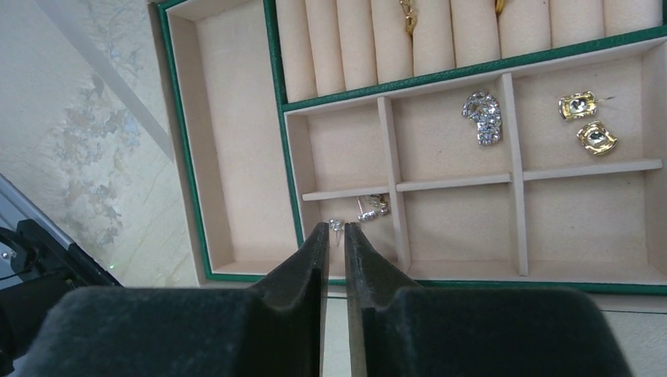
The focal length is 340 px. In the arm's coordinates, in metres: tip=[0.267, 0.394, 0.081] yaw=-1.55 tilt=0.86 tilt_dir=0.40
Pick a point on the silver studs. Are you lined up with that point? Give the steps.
Silver studs: pixel (370, 208)
Where the gripper would land, going straight down: (355, 219)
Error right in the image ≈ 0.007 m
Error up in the image ≈ 0.006 m
Image right, in the arm's axes = (cos(yaw), sin(yaw)) = (cos(-1.55), sin(-1.55)) = (0.021, -1.000)
Image up, in the arm's axes = (-sin(yaw), cos(yaw)) = (1.000, 0.021)
Move = error right * image right + error up * image up = 0.007 * (0.021, -1.000) + 0.006 * (1.000, 0.021) = (0.006, -0.007) m
Goal = tip + move = (0.267, 0.394) + (0.006, -0.007) = (0.273, 0.387) m
Distance to move = sqrt(0.006^2 + (-0.007)^2) = 0.009 m
Lined up (within 0.02 m)? 0.009 < 0.02, so yes
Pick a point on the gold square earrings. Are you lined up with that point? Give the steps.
Gold square earrings: pixel (597, 139)
Where the gripper would land, going straight down: (355, 219)
Error right in the image ≈ 0.098 m
Error up in the image ≈ 0.038 m
Image right, in the arm's axes = (cos(yaw), sin(yaw)) = (cos(-1.55), sin(-1.55)) = (0.021, -1.000)
Image up, in the arm's axes = (-sin(yaw), cos(yaw)) = (1.000, 0.021)
Move = error right * image right + error up * image up = 0.098 * (0.021, -1.000) + 0.038 * (1.000, 0.021) = (0.040, -0.097) m
Goal = tip + move = (0.267, 0.394) + (0.040, -0.097) = (0.307, 0.297) m
Distance to move = sqrt(0.040^2 + (-0.097)^2) = 0.105 m
Lined up (within 0.02 m)? 0.105 >= 0.02, so no
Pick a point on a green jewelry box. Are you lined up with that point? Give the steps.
Green jewelry box: pixel (292, 157)
Where the gripper would land, going straight down: (355, 219)
Error right in the image ≈ -0.026 m
Error up in the image ≈ 0.031 m
Image right, in the arm's axes = (cos(yaw), sin(yaw)) = (cos(-1.55), sin(-1.55)) = (0.021, -1.000)
Image up, in the arm's axes = (-sin(yaw), cos(yaw)) = (1.000, 0.021)
Move = error right * image right + error up * image up = -0.026 * (0.021, -1.000) + 0.031 * (1.000, 0.021) = (0.030, 0.027) m
Goal = tip + move = (0.267, 0.394) + (0.030, 0.027) = (0.297, 0.421) m
Distance to move = sqrt(0.030^2 + 0.027^2) = 0.040 m
Lined up (within 0.02 m)? 0.040 >= 0.02, so no
